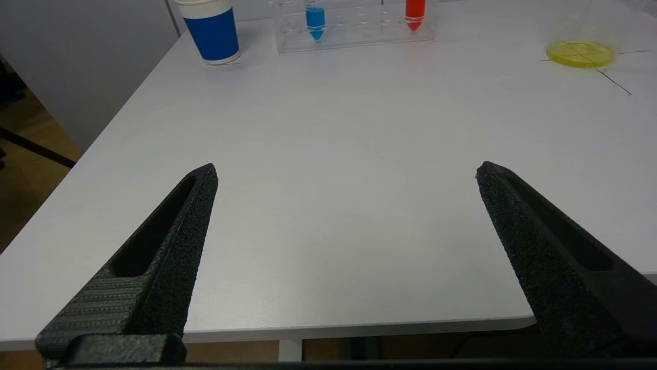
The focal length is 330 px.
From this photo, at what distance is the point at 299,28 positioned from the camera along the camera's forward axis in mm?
523

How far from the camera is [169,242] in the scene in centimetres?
8.4

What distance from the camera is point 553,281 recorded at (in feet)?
0.261

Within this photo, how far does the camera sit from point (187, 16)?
1.497ft

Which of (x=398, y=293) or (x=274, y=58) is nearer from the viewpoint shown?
(x=398, y=293)

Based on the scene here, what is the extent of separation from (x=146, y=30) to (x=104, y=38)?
4.09 inches

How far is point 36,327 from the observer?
22.7 centimetres

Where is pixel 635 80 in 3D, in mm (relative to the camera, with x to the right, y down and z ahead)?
(354, -116, 375)

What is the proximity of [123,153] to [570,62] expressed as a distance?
548mm

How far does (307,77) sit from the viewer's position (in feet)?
1.475

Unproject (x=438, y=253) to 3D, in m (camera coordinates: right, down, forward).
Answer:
(0.082, 0.052, 0.241)

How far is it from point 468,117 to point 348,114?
0.130m

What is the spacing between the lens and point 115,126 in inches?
15.94

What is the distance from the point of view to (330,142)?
34.4 centimetres

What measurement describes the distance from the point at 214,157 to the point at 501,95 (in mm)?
328

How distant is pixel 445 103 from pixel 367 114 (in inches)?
3.54

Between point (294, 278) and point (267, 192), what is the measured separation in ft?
0.302

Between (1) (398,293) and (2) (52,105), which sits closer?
(1) (398,293)

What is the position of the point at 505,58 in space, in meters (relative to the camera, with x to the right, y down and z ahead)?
(0.242, -0.166, 0.441)

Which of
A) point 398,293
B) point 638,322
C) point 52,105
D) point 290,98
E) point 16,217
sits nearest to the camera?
point 638,322

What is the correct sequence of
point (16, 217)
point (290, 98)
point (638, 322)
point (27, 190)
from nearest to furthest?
1. point (638, 322)
2. point (290, 98)
3. point (16, 217)
4. point (27, 190)

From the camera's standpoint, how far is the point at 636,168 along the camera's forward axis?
0.282 metres

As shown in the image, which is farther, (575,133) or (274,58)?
(274,58)
